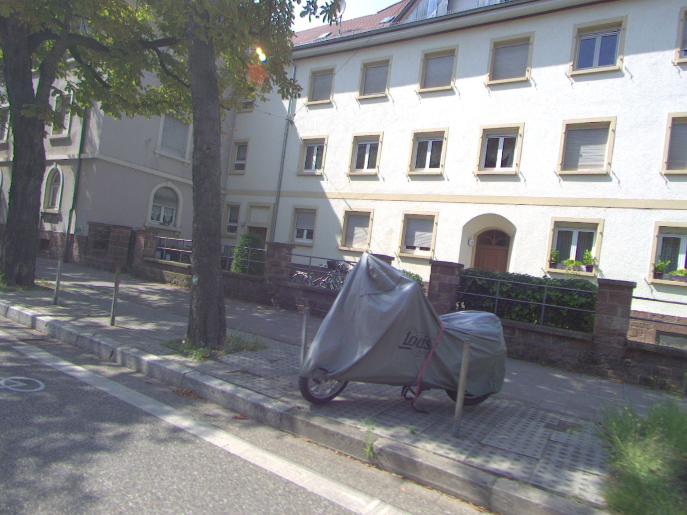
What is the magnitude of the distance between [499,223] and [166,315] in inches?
424

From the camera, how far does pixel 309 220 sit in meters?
18.7

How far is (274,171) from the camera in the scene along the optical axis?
1988 cm

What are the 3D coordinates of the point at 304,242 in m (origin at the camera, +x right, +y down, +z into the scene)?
(-1.67, -0.64, 18.75)

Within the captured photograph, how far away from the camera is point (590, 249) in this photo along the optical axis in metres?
12.7

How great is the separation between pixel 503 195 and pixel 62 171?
683 inches

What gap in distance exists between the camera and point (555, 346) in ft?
23.7

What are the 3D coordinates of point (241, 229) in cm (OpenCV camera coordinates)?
(-484, -127, 2076)

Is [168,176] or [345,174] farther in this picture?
[168,176]

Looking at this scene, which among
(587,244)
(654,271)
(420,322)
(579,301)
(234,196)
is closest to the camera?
(420,322)

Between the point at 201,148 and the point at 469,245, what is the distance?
1077 centimetres

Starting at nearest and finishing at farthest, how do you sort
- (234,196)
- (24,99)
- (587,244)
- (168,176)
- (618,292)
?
(618,292) < (24,99) < (587,244) < (168,176) < (234,196)

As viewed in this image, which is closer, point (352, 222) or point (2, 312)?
point (2, 312)

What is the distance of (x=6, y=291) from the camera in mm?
8881

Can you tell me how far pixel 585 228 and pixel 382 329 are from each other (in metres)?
11.1

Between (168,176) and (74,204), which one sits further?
(168,176)

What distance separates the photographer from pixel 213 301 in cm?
595

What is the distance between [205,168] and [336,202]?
11746 mm

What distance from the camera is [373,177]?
16.8 m

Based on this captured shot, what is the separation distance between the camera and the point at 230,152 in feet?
70.9

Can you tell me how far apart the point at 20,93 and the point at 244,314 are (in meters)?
6.40

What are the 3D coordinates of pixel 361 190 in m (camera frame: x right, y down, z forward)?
(0.73, -2.59, 17.08)

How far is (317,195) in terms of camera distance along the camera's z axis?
18303 millimetres
